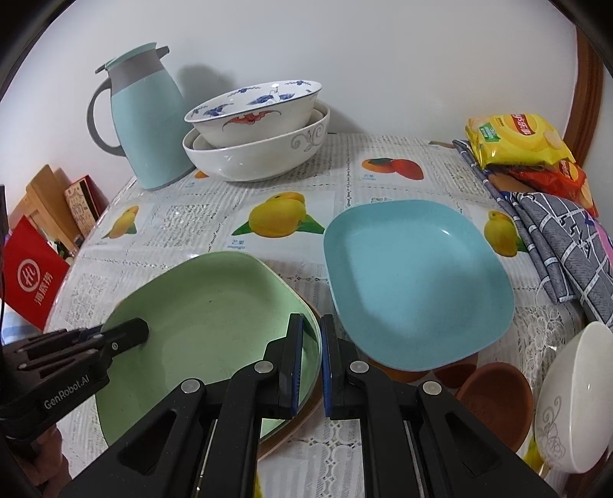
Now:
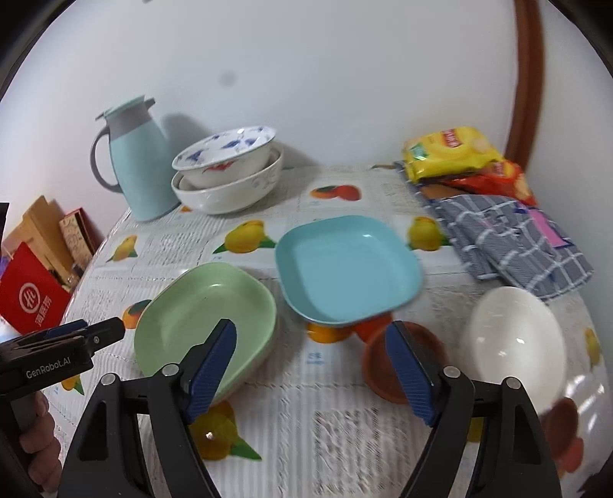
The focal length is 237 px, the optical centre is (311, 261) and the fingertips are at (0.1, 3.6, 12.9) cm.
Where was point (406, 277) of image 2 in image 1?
[494, 292]
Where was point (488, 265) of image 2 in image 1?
[568, 285]
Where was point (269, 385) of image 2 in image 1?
[309, 440]
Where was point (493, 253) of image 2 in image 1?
[578, 273]
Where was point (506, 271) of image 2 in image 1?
[589, 298]
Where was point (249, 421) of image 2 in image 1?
[280, 485]
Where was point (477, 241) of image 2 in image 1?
[564, 255]
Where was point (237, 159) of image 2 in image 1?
[272, 110]
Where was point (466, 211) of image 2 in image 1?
[549, 215]
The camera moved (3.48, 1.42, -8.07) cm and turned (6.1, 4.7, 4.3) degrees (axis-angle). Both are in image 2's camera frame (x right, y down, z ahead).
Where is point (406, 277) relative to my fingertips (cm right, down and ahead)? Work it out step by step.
In image 1: (494, 292)
Lens distortion: too large to triangulate
Depth ≈ 23.1 cm
Right of the camera ≈ 9.9 cm
Down from the camera ≈ 1.7 cm
Offset = (right, down, depth) - fingertips = (9.9, 1.7, 23.1) - (0.1, 3.6, 12.9) = (9.8, -1.9, 10.2) cm
Between the fingers? no
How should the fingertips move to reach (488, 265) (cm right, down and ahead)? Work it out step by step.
In image 1: (568, 285)
Lens distortion: too large to triangulate
Depth ≈ 22.0 cm
Right of the camera ≈ 20.7 cm
Down from the camera ≈ 0.5 cm
Offset = (right, down, depth) - fingertips = (20.7, 0.5, 22.0) - (0.1, 3.6, 12.9) = (20.6, -3.1, 9.1) cm
Between the fingers? no
